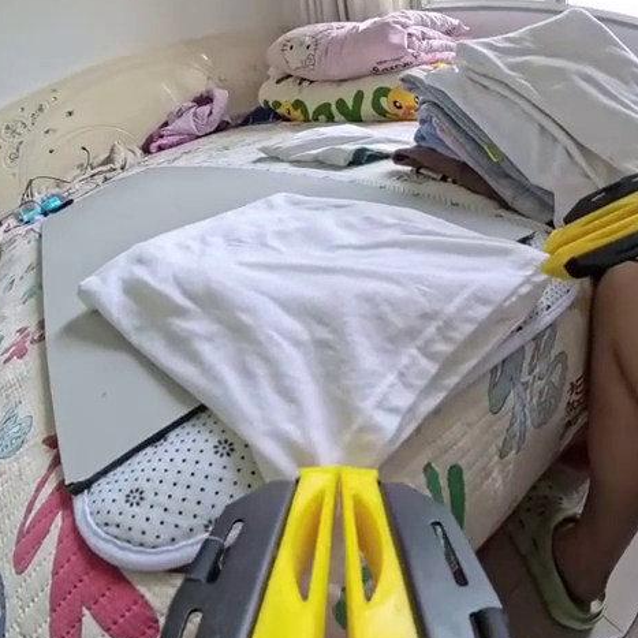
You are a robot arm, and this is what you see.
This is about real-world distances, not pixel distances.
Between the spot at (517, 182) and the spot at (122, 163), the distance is 76.9 in.
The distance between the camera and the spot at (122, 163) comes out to 73.2 in.
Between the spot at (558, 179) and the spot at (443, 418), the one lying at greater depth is the spot at (558, 179).
